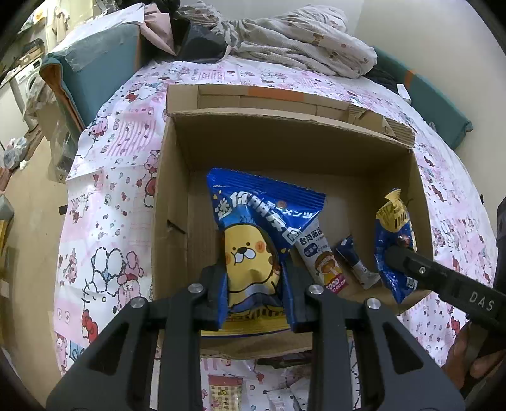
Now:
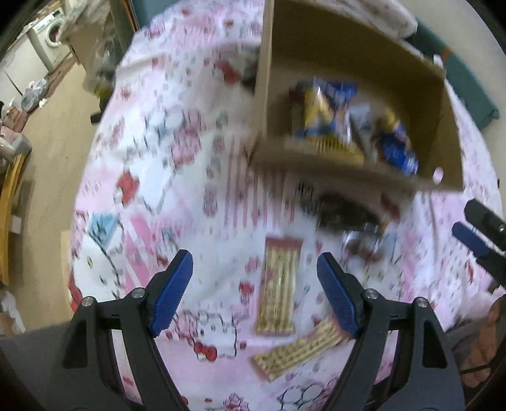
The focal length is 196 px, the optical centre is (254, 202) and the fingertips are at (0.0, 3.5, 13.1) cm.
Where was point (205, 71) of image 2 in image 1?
[138, 196]
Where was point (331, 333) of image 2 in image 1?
out of view
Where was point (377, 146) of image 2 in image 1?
[325, 267]
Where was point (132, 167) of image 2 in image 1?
[89, 309]
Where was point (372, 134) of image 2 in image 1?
[320, 253]
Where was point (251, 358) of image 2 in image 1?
out of view
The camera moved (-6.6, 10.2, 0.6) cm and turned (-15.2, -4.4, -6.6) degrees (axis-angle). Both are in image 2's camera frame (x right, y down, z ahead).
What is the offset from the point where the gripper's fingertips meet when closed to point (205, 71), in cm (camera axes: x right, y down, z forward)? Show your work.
Same point in image 1: (138, 196)
Lens distortion: too large to triangulate
Estimated depth: about 23.3 cm
Right of the camera: about -7.2 cm
Down from the camera: about -19.3 cm
From the fingertips = (right, down, depth) - fingertips = (-7.2, -19.3, 23.3) - (0.0, 3.5, 13.1) = (-7.2, -22.8, 10.2) cm
Between the fingers? no
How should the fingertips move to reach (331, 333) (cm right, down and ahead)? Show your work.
Same point in image 1: out of view, so can't triangulate
Estimated depth: about 14.3 cm
Right of the camera: about 7.3 cm
Down from the camera: about 12.3 cm
From the fingertips = (right, down, depth) - fingertips = (7.3, 12.3, 14.3) - (0.0, 3.5, 13.1) = (7.3, 8.8, 1.2) cm
Between the fingers? no
